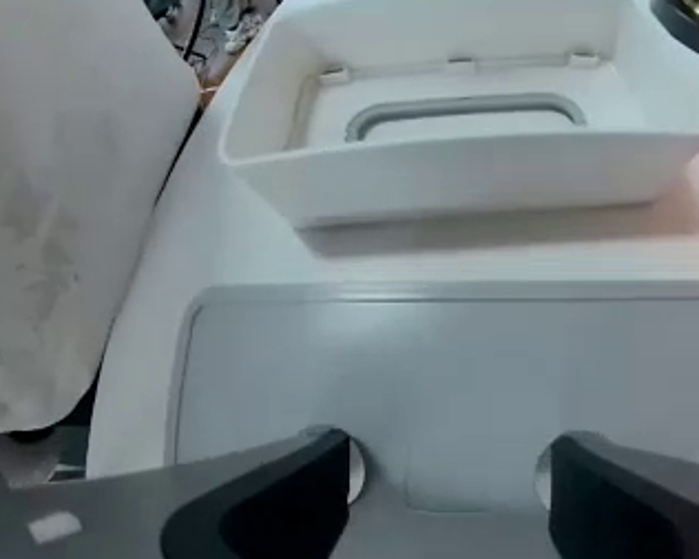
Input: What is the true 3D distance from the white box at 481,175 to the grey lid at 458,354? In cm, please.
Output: 7.6cm
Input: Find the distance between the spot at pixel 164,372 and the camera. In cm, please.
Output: 19.1cm
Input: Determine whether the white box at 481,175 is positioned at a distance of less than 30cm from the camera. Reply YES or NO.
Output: YES
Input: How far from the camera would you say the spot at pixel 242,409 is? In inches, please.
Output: 6.2in
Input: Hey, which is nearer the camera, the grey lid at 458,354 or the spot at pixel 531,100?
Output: The grey lid at 458,354
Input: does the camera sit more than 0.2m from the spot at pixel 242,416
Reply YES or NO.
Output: NO
